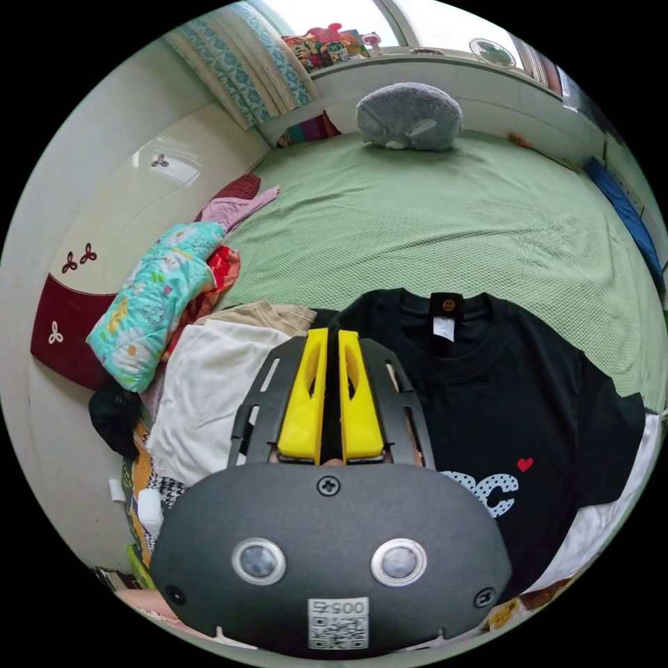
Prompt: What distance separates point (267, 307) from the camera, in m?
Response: Looks like 0.320 metres.

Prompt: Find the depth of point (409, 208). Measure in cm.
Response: I'd estimate 41.2 centimetres.

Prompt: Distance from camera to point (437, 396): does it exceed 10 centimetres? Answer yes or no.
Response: Yes.

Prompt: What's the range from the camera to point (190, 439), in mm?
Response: It's about 247 millimetres away.

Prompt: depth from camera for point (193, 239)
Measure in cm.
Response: Point (193, 239) sits about 48.7 centimetres away.

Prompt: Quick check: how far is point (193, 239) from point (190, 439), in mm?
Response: 590 millimetres or so.

